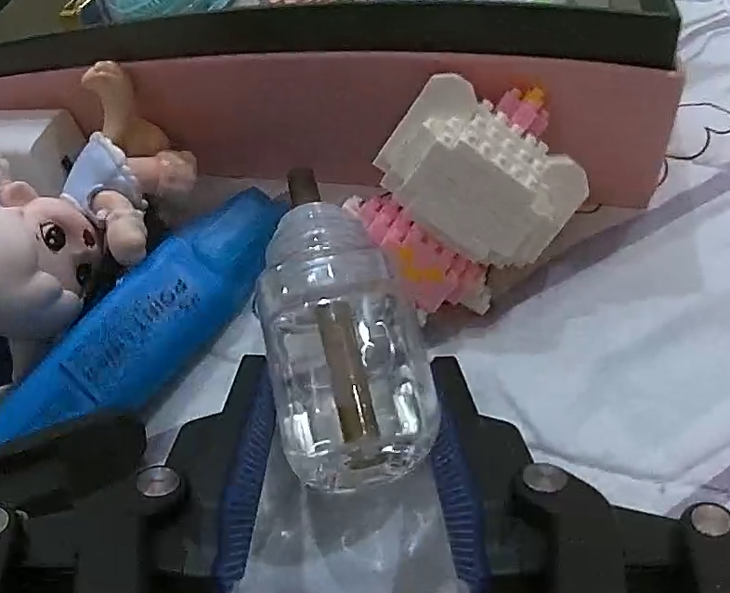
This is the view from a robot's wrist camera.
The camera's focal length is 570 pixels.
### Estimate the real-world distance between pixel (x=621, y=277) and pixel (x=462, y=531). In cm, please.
8.1 cm.

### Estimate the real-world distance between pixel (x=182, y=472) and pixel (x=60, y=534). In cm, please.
2.1 cm.

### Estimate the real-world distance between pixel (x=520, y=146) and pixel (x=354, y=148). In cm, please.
5.1 cm.

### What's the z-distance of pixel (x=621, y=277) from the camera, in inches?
5.2 in.

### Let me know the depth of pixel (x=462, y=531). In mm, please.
80 mm.

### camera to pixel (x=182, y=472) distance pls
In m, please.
0.079 m.

